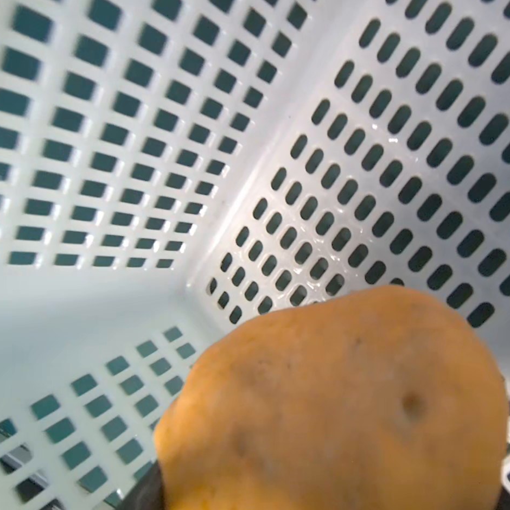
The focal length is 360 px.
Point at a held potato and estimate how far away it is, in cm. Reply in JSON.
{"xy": [333, 443], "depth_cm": 7.0}
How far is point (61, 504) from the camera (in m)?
0.117
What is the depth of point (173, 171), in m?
0.144
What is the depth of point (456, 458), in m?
0.069
